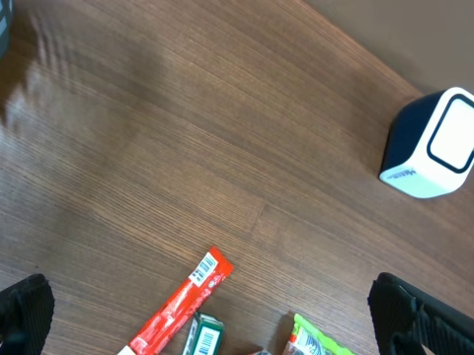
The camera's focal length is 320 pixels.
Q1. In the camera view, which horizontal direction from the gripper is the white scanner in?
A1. right

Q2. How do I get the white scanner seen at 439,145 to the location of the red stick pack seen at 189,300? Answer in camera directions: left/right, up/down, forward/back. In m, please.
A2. left: 0.297 metres, down: 0.161 metres and back: 0.063 metres

